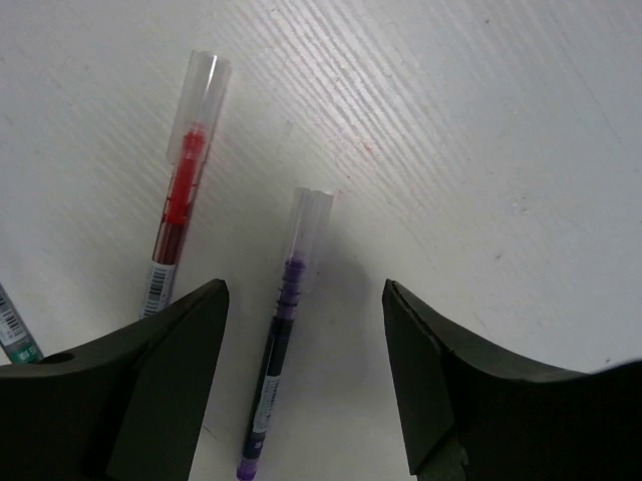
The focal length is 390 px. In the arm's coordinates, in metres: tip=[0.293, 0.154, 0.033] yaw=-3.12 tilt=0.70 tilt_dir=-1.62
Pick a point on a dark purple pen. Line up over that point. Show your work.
Dark purple pen: pixel (286, 331)
Going straight down, the gripper lands at: (303, 277)
Offset right in the image ≈ -0.008 m
Offset up in the image ≈ -0.024 m
Image right, in the arm's axes = (cos(yaw), sin(yaw)) = (cos(-3.12), sin(-3.12)) = (-1.000, -0.022)
Image up, in the arm's axes = (-sin(yaw), cos(yaw)) = (0.022, -1.000)
Move = offset right * image right + offset up * image up = -0.008 * (-1.000, -0.022) + (-0.024) * (0.022, -1.000) = (0.007, 0.024) m
Goal = tip + move = (0.293, 0.154) + (0.007, 0.024) = (0.300, 0.178) m
Length of the move = sqrt(0.007^2 + 0.024^2) = 0.025 m
Lined up before the move (within 0.02 m)? 0.025 >= 0.02, so no
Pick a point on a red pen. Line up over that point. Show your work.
Red pen: pixel (181, 215)
Going straight down, the gripper lands at: (303, 277)
Offset right in the image ≈ -0.049 m
Offset up in the image ≈ 0.026 m
Image right, in the arm's axes = (cos(yaw), sin(yaw)) = (cos(-3.12), sin(-3.12)) = (-1.000, -0.022)
Image up, in the arm's axes = (-sin(yaw), cos(yaw)) = (0.022, -1.000)
Move = offset right * image right + offset up * image up = -0.049 * (-1.000, -0.022) + 0.026 * (0.022, -1.000) = (0.050, -0.025) m
Goal = tip + move = (0.293, 0.154) + (0.050, -0.025) = (0.343, 0.129) m
Length of the move = sqrt(0.050^2 + (-0.025)^2) = 0.056 m
Lined up before the move (within 0.02 m)? 0.056 >= 0.02, so no
